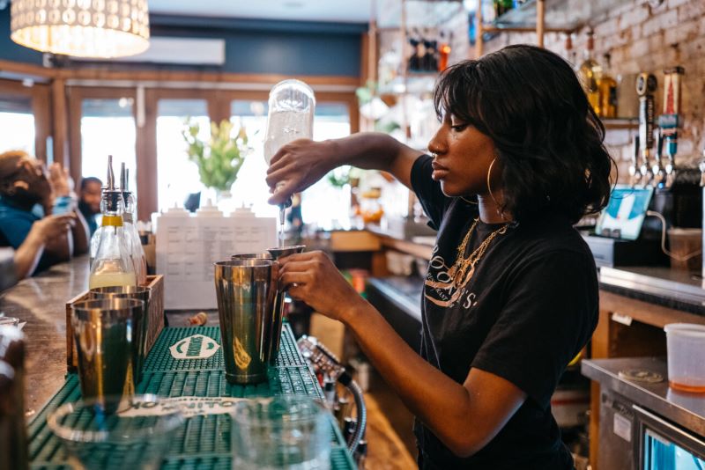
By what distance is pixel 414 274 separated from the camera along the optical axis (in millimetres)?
4668

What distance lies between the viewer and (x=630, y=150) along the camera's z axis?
3.04 m

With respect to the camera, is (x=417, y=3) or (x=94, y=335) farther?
(x=417, y=3)

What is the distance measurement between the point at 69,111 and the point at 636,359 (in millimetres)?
6427

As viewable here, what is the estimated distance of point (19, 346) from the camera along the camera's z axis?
0.55m

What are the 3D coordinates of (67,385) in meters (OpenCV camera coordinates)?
(-0.45, 0.24, 1.00)

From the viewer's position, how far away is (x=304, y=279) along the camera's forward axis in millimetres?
1008

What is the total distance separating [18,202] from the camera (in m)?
3.36

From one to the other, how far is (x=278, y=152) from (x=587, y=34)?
2601mm

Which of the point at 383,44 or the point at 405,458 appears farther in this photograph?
the point at 383,44

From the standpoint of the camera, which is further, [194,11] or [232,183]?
[194,11]

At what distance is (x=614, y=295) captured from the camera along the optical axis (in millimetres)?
2182

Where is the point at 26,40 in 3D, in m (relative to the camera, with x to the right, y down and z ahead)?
(-1.24, -0.74, 2.40)

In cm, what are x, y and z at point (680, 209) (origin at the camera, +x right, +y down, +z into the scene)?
(121, -9, 232)

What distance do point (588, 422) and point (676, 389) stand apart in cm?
81

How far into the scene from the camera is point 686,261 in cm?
219

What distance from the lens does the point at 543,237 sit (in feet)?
3.58

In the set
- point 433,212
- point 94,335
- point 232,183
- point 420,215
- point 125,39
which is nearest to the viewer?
point 94,335

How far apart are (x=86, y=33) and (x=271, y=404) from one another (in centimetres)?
223

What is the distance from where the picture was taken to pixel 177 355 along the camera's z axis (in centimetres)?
120

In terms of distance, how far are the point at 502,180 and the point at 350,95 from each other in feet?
21.3

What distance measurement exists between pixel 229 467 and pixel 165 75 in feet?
22.4

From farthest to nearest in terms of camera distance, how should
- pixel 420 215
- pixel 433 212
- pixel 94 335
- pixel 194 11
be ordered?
pixel 194 11
pixel 420 215
pixel 433 212
pixel 94 335
